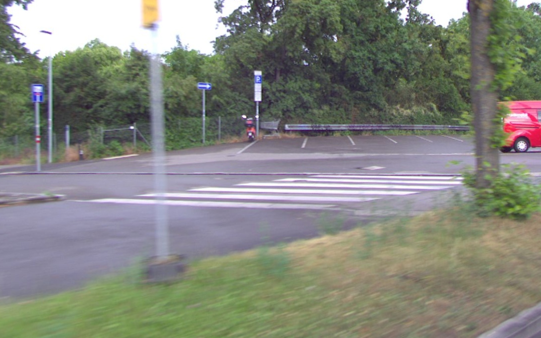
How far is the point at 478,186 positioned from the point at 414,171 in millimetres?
7827

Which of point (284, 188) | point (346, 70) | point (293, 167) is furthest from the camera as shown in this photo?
point (346, 70)

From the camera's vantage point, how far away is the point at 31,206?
9401mm

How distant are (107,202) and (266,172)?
593 centimetres

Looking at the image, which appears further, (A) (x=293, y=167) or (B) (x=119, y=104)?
(B) (x=119, y=104)

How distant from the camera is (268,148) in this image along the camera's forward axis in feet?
69.8

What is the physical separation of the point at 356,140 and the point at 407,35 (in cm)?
888

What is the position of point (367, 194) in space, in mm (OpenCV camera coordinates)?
(2053, 505, 10430)

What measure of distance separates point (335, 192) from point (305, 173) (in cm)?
343

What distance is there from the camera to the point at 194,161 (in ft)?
59.5

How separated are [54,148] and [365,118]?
18.9 m

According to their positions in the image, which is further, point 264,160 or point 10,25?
point 10,25

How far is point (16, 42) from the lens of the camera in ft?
112

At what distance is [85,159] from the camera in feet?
72.8

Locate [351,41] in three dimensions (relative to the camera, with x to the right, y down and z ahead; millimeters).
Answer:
(5213, -7857, 30780)

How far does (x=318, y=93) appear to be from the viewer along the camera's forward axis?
31756 millimetres

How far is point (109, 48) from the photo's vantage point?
7772cm

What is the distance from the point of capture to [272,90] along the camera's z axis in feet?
93.6

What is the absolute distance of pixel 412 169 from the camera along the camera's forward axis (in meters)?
14.5

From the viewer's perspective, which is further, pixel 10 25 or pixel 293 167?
pixel 10 25

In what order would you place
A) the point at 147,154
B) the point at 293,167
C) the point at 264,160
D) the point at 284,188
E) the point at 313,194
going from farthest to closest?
1. the point at 147,154
2. the point at 264,160
3. the point at 293,167
4. the point at 284,188
5. the point at 313,194

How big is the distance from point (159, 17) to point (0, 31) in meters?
33.7

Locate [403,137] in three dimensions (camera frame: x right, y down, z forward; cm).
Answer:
(804, -182, 2960)
